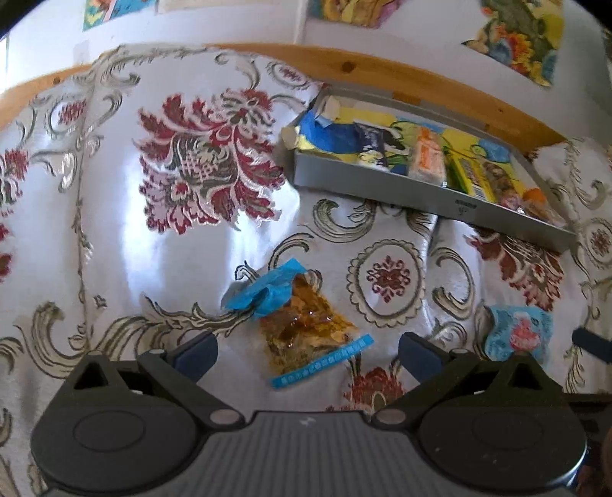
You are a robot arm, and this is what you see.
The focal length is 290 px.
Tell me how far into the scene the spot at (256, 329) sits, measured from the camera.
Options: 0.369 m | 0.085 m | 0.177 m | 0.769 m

0.177 m

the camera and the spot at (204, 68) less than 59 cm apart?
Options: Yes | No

Yes

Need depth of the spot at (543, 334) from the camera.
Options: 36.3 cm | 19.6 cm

19.6 cm

